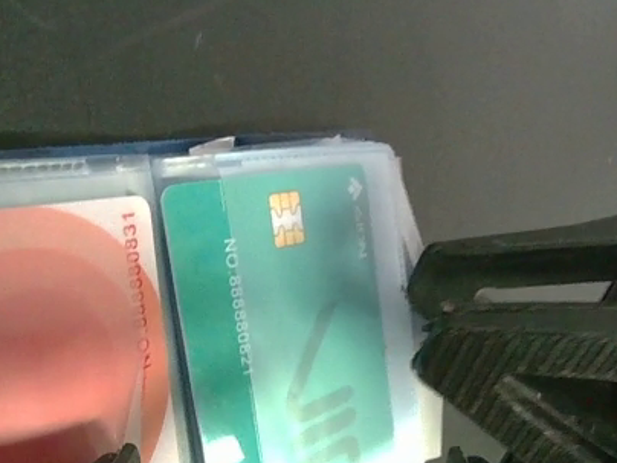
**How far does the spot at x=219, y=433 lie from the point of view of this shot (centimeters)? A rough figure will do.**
11

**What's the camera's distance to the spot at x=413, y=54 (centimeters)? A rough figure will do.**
21

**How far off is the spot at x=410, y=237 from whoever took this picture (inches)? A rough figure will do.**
6

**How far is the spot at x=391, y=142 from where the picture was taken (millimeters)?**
191

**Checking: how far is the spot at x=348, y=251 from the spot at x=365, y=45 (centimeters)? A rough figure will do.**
7

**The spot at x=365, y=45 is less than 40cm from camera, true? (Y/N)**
Y

